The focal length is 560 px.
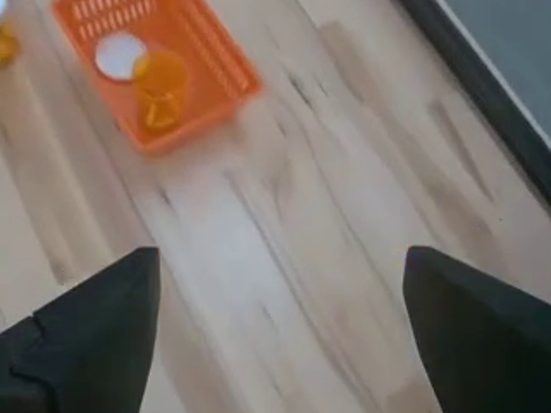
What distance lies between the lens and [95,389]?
0.233 feet

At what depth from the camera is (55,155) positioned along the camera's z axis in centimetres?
44.0

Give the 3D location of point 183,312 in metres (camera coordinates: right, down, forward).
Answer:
(-0.070, 0.079, 0.421)

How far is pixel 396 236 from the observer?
473 mm

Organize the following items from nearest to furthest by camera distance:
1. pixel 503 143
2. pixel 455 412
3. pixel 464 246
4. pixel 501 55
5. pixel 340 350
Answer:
1. pixel 455 412
2. pixel 340 350
3. pixel 464 246
4. pixel 503 143
5. pixel 501 55

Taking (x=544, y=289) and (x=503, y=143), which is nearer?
(x=544, y=289)

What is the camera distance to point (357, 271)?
0.46 meters

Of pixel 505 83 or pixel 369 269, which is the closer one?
pixel 369 269

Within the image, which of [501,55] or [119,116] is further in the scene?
[501,55]

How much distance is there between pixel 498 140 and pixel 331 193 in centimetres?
17.1

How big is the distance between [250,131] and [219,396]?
0.21 metres

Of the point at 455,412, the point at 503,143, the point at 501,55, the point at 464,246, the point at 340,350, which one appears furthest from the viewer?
the point at 501,55

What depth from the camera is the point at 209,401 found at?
40.4cm

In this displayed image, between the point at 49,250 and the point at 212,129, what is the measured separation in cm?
16.5

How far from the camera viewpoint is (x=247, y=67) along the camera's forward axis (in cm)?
43.4

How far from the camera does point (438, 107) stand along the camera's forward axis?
52.2cm

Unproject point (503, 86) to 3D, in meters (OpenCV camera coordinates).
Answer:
(0.211, -0.112, 0.528)

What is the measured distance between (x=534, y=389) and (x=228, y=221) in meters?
0.39

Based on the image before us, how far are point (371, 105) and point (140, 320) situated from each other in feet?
1.47

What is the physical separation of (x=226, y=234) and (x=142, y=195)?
7.5 cm

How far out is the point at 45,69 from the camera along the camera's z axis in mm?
462

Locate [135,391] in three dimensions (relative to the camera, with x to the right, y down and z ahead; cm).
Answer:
(-2.3, 3.0, 8.9)

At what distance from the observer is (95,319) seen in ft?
0.24
